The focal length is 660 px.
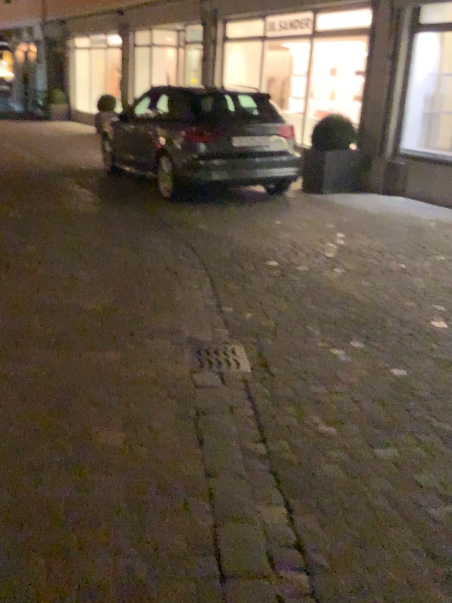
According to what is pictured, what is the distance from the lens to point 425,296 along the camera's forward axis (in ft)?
15.3

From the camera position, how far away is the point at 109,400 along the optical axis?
9.73ft

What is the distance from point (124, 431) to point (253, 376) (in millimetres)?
871

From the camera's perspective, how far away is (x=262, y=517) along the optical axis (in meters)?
2.23

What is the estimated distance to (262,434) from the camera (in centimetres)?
278

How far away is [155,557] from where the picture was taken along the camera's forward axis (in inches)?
78.5

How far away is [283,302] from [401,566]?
8.58 ft

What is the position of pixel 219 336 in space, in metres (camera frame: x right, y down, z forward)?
(-0.04, 0.20, 3.88)

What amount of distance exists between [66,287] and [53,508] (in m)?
2.50

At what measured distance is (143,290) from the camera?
4.58 meters

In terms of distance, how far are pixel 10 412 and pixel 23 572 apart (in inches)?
39.1

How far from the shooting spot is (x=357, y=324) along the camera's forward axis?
4.12 metres

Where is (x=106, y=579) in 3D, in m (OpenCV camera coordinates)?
(-0.34, 0.79, 1.89)

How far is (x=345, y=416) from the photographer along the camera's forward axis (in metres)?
2.95

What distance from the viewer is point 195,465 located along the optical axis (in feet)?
8.23

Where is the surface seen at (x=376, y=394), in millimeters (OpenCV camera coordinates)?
(720, 446, 3168)
